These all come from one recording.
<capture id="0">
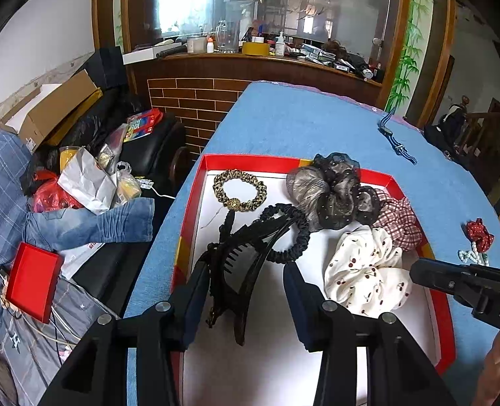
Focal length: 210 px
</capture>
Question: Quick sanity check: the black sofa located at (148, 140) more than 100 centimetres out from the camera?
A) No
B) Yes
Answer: A) No

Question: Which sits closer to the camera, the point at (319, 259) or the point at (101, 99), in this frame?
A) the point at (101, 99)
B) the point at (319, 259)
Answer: B) the point at (319, 259)

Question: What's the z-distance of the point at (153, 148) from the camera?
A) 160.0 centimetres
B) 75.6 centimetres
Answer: B) 75.6 centimetres

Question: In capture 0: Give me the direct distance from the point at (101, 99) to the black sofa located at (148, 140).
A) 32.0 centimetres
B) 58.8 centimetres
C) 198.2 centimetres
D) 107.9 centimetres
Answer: A) 32.0 centimetres

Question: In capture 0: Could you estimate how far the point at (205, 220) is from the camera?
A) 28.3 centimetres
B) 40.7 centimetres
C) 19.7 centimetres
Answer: C) 19.7 centimetres

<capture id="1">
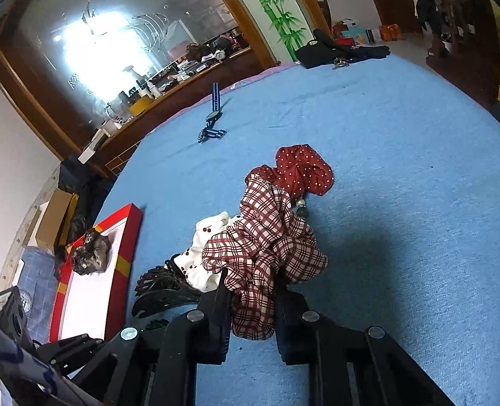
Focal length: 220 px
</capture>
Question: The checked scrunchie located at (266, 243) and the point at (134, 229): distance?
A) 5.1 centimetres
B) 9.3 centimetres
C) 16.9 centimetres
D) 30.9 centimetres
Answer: D) 30.9 centimetres

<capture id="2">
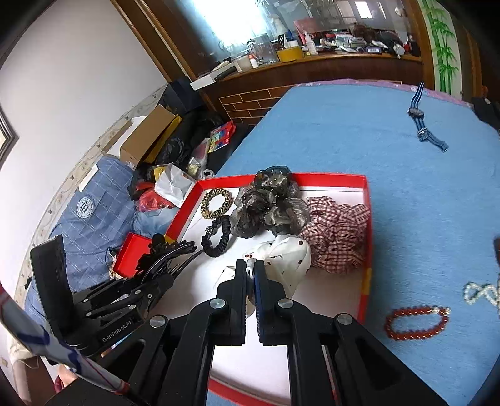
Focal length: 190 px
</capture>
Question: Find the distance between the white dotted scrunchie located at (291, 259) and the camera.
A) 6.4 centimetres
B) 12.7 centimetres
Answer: B) 12.7 centimetres

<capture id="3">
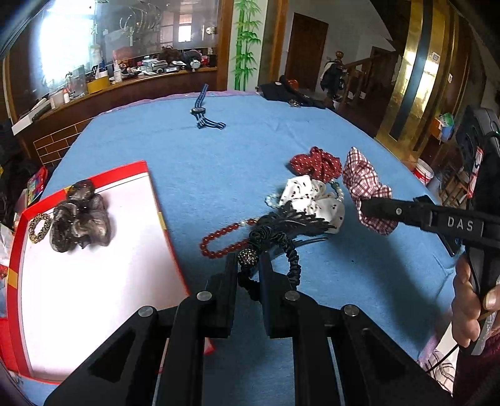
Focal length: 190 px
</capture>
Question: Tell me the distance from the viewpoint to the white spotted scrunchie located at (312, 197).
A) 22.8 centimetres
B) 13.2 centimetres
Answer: A) 22.8 centimetres

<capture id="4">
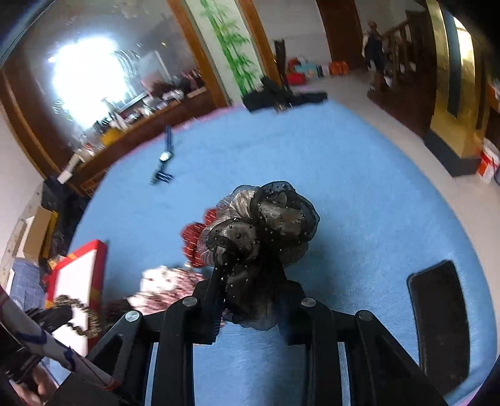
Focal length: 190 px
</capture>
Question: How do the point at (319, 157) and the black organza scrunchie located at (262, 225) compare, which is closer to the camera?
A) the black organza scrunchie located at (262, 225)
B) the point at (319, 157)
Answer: A) the black organza scrunchie located at (262, 225)

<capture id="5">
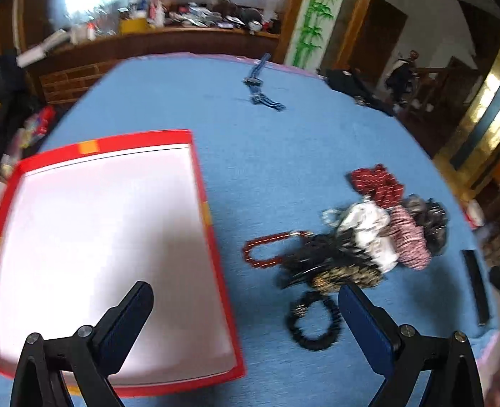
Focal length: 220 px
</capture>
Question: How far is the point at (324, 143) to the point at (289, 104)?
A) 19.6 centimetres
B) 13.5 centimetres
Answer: B) 13.5 centimetres

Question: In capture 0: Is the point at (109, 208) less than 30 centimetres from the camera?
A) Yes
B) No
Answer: B) No

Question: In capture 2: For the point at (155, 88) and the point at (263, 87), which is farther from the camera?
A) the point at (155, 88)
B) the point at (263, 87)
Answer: A) the point at (155, 88)

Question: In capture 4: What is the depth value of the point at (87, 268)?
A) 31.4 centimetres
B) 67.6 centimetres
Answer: A) 31.4 centimetres

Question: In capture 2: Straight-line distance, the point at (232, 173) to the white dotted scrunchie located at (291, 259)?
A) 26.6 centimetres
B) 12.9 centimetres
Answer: A) 26.6 centimetres

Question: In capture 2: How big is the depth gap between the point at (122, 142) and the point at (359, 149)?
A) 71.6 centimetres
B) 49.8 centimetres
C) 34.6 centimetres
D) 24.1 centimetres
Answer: A) 71.6 centimetres

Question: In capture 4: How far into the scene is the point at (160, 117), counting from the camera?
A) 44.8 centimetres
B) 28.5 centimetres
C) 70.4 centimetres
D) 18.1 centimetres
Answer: C) 70.4 centimetres

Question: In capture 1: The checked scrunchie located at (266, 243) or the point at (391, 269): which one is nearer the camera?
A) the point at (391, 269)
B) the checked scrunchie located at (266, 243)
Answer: B) the checked scrunchie located at (266, 243)

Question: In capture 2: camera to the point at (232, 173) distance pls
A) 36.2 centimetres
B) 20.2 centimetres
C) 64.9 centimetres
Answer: A) 36.2 centimetres

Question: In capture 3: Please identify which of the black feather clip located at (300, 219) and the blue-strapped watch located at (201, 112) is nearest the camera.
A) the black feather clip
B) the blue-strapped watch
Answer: A) the black feather clip

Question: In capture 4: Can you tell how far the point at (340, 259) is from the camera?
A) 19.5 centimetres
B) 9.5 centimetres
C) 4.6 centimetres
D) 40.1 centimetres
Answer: A) 19.5 centimetres

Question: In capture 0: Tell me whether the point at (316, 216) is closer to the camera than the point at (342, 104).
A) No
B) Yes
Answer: B) Yes

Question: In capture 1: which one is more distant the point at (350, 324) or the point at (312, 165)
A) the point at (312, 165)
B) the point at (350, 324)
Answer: A) the point at (312, 165)

